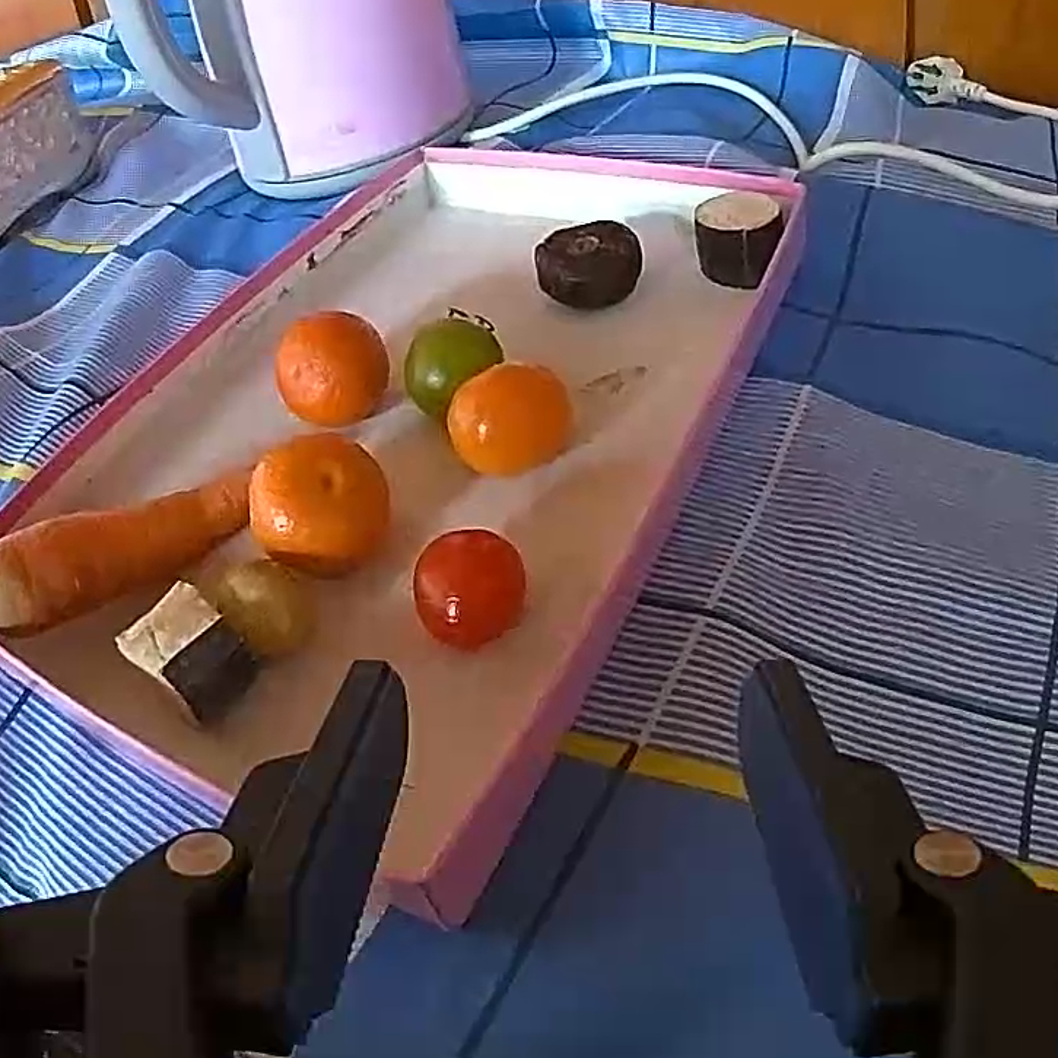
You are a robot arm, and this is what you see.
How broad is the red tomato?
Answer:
The red tomato has a width of 0.028 m.
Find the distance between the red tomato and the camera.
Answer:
The red tomato sits 0.221 m from the camera.
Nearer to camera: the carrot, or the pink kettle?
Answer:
Checking the carrot against the pink kettle, the one with less depth is the carrot.
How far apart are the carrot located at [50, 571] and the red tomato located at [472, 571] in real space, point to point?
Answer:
The real-world distance between the carrot located at [50, 571] and the red tomato located at [472, 571] is approximately 0.118 m.
